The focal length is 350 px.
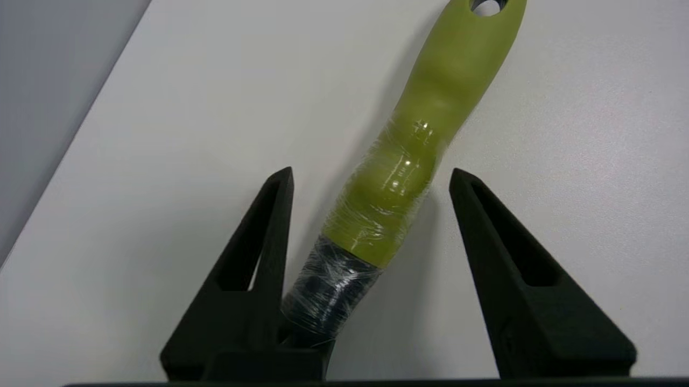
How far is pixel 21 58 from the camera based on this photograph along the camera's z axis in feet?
0.451

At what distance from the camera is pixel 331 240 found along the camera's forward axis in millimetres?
124

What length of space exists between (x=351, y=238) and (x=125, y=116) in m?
0.134

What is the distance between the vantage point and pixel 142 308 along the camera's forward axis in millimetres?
166

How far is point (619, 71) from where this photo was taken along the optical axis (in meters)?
0.137

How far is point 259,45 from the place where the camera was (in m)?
0.161

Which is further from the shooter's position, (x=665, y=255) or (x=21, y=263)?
(x=21, y=263)

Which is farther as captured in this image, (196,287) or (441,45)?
(196,287)

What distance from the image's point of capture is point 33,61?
14.2cm

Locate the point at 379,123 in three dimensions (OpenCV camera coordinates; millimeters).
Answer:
(13, -33, 151)

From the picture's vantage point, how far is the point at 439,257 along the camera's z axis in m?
0.146

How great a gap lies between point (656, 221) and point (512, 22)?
0.095 m

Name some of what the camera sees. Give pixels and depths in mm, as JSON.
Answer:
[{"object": "brush", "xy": [409, 161], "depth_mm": 123}]

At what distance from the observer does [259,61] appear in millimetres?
161

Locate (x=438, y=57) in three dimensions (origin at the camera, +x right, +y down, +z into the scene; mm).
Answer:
(32, -51, 125)

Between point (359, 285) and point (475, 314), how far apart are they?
5.4cm

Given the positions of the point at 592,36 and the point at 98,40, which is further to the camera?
the point at 98,40

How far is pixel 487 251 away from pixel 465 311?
5.6 cm
